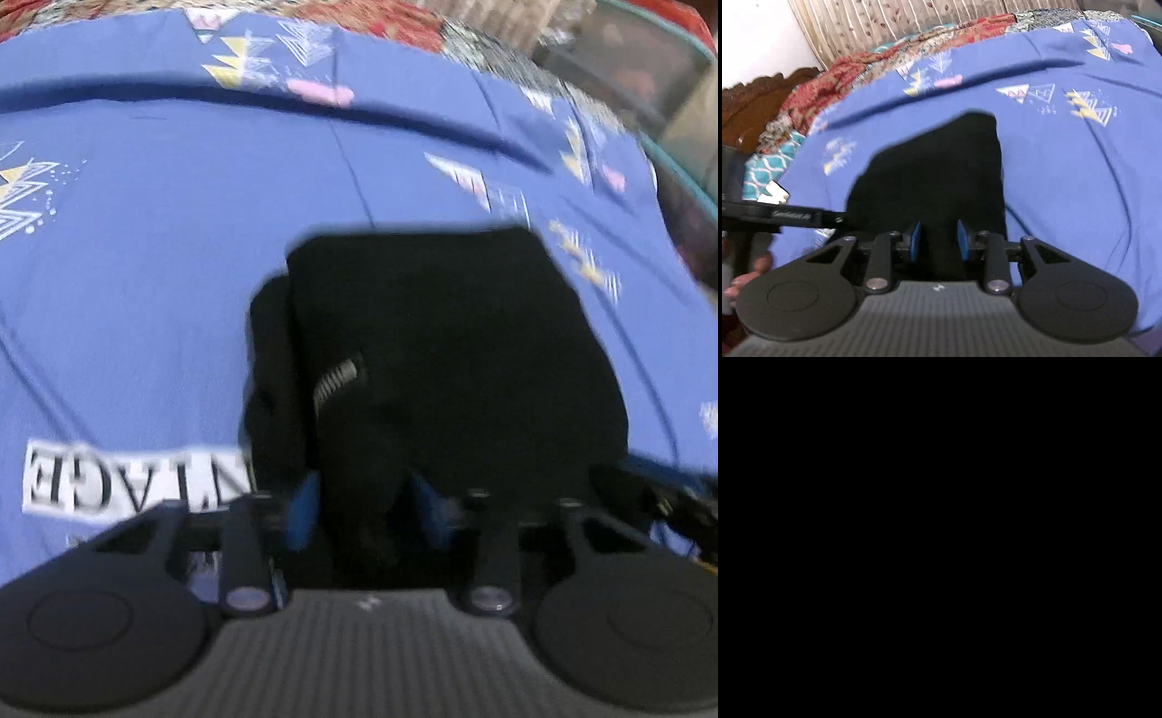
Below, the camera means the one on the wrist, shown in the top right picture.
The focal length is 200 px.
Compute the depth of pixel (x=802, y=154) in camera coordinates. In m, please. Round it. 0.73 m.
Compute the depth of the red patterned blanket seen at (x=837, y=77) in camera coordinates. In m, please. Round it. 0.92 m.
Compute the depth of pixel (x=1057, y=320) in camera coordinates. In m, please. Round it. 0.04 m.
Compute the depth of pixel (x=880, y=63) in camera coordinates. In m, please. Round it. 0.83 m.
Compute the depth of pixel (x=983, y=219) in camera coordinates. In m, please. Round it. 0.14 m.
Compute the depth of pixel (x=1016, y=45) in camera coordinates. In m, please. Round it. 0.48 m.
